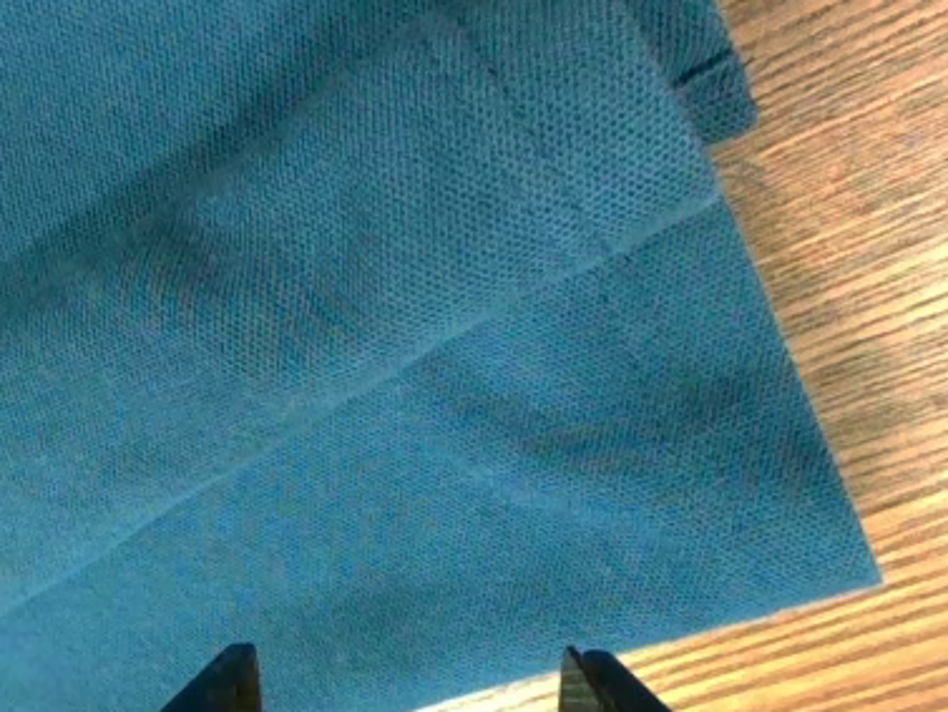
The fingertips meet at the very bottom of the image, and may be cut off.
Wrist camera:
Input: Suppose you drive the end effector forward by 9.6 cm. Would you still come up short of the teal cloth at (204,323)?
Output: No.
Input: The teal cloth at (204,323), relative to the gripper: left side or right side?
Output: Left.
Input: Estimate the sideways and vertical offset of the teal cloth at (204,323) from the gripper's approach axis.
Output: 3.9 cm to the left and 2.2 cm up.
